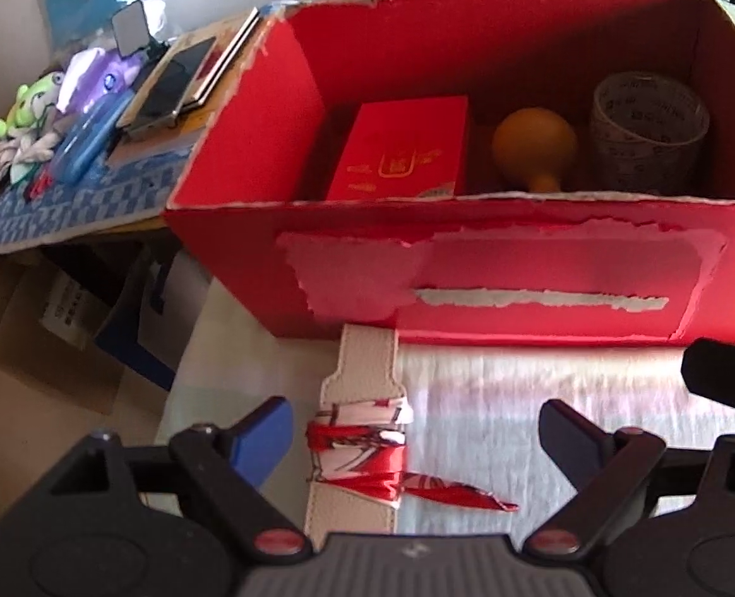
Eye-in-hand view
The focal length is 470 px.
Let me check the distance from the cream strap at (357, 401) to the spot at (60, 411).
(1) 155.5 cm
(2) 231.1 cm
(1) 155.5 cm
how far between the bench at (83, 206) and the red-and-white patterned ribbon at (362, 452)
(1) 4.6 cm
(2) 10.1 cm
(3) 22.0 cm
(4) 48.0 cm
(4) 48.0 cm
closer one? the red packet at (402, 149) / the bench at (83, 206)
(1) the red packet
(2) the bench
(1) the red packet
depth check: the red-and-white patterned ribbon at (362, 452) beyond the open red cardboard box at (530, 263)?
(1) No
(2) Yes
(2) Yes
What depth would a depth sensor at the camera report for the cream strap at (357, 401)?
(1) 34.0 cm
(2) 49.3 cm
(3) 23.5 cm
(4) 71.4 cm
(3) 23.5 cm
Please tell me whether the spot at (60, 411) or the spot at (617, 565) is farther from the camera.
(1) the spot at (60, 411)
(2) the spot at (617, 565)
(1) the spot at (60, 411)
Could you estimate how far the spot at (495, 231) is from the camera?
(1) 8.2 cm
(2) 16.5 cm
(2) 16.5 cm
